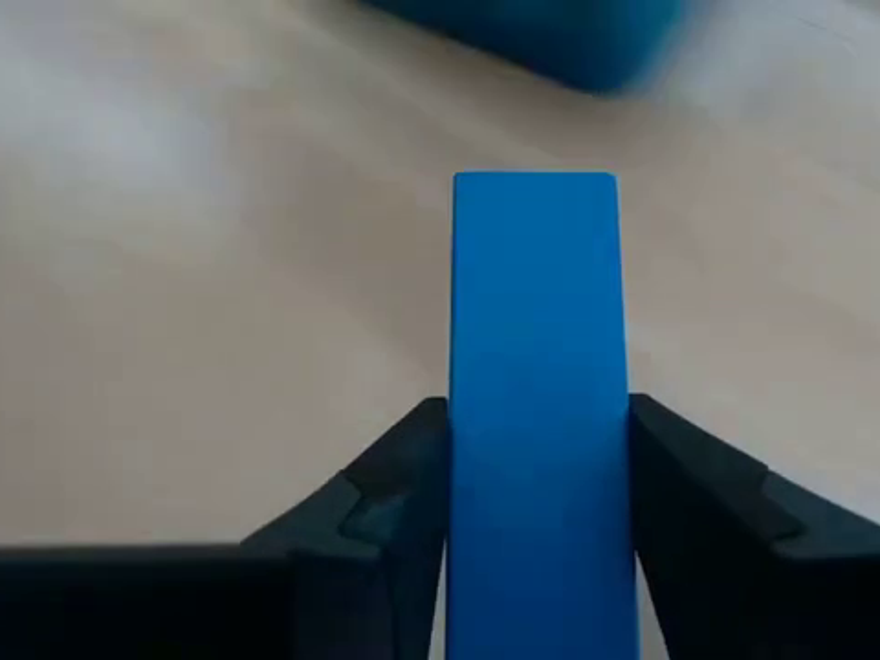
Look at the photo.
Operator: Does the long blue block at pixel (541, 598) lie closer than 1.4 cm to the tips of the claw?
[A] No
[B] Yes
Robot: A
